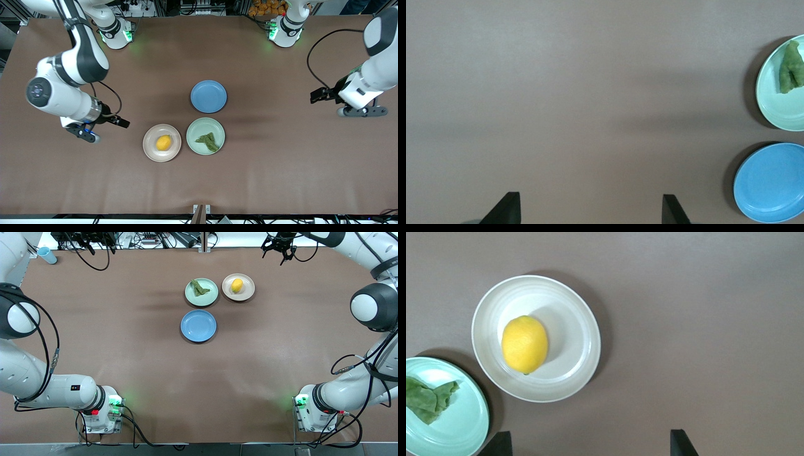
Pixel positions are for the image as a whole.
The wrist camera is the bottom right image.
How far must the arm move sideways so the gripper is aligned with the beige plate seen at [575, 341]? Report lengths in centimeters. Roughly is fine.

Left 4cm.

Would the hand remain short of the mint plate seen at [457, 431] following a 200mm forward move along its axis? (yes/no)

Yes.

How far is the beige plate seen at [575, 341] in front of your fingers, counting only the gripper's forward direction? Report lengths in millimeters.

251mm.

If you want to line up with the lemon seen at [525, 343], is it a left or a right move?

Left.

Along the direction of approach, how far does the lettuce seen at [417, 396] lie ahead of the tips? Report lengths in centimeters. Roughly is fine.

28cm.

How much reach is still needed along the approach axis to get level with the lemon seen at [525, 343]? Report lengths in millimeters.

202mm.

